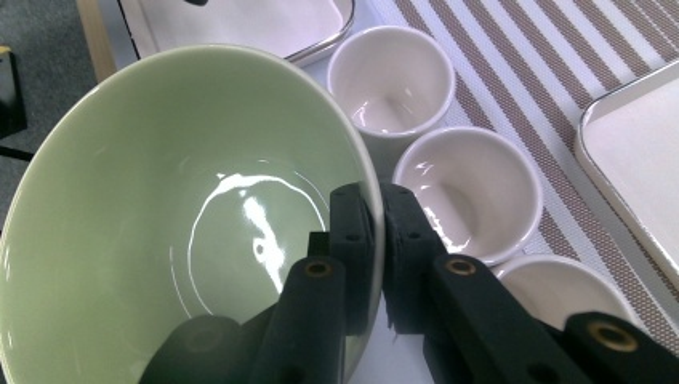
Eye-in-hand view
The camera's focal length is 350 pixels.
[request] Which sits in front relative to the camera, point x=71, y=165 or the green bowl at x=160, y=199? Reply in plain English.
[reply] The closer one is point x=71, y=165.
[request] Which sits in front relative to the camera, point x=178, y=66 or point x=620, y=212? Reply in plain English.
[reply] The closer one is point x=178, y=66.
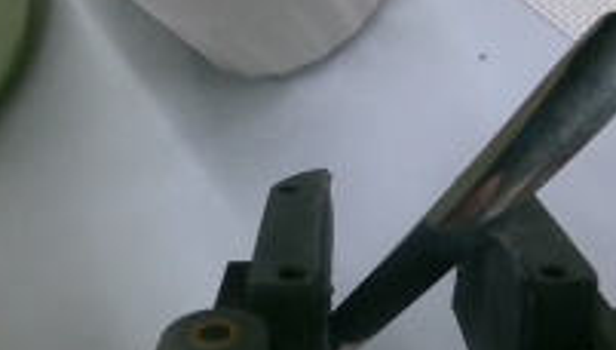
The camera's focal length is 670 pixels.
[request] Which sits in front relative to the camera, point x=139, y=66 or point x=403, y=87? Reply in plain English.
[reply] The closer one is point x=403, y=87.
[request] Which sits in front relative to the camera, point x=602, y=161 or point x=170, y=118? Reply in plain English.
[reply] The closer one is point x=602, y=161.
